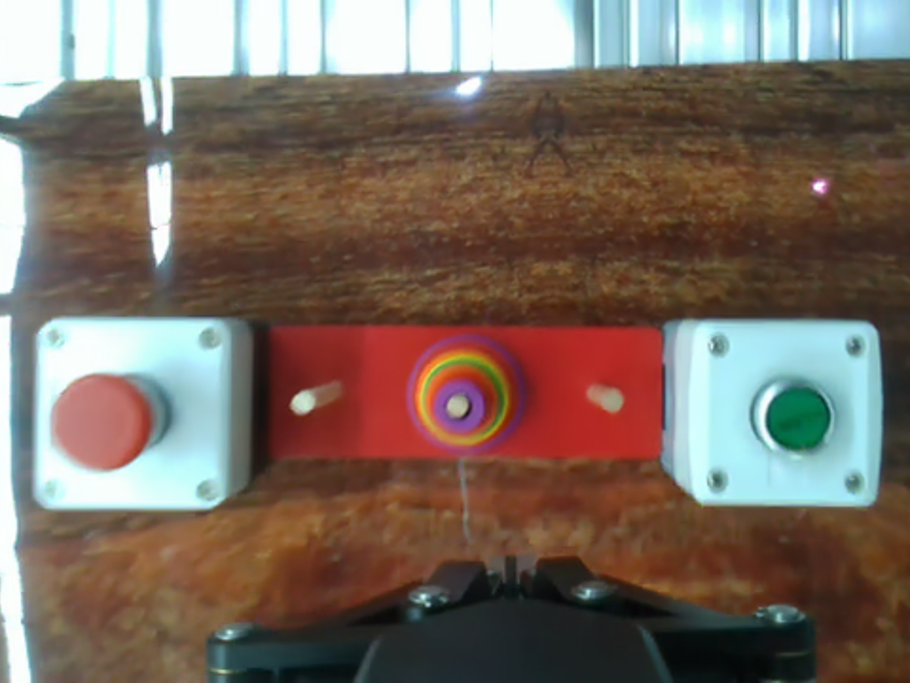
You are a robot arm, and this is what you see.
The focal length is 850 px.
Input: the depth at the green button seen at (x=797, y=418)? [centimeters]
Output: 31.7 cm
Input: From this photo, how wide is the red button seen at (x=105, y=420)? [centimeters]
Output: 3.3 cm
